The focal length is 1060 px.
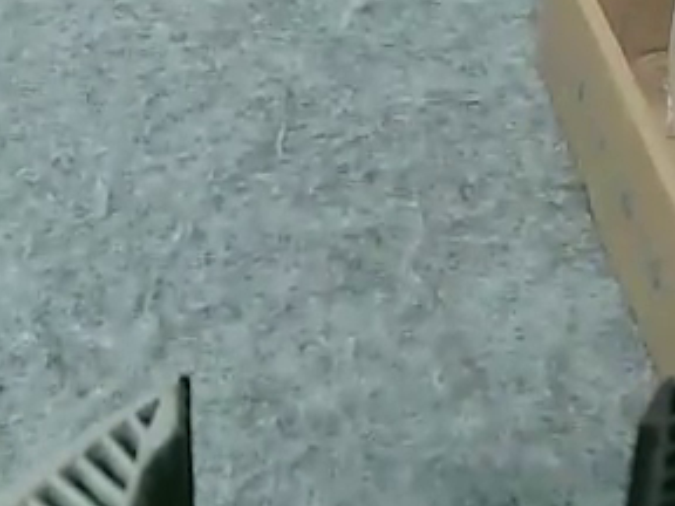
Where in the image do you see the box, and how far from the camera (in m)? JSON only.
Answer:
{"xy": [662, 272], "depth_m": 0.250}

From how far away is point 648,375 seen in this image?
248mm

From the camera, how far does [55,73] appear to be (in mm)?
327

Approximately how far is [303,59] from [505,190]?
80 mm

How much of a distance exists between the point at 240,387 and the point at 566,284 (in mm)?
84

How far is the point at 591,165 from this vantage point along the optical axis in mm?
287

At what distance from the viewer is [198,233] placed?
0.281 metres

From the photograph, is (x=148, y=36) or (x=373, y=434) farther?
(x=148, y=36)

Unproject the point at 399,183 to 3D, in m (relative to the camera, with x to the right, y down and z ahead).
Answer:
(0.017, -0.019, 0.287)

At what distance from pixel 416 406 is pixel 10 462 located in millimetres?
95

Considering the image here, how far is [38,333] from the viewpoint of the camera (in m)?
0.265

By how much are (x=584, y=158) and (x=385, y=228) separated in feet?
0.195

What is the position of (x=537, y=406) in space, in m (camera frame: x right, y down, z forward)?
(0.046, 0.035, 0.244)

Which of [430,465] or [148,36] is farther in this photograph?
[148,36]

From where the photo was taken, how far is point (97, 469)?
0.105 meters

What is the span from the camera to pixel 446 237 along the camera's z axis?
10.82 inches

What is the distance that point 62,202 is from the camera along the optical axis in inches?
11.48
